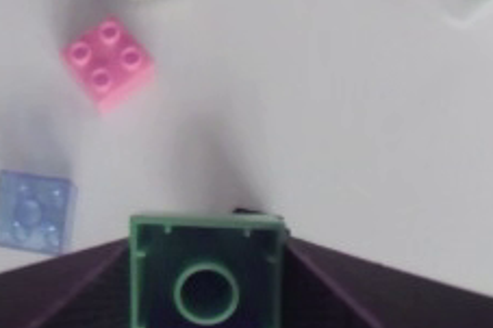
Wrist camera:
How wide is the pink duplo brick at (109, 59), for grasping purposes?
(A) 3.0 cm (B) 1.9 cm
(A)
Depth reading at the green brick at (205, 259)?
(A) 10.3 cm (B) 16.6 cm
(A)
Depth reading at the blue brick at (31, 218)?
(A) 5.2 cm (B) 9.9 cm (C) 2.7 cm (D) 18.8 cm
(D)
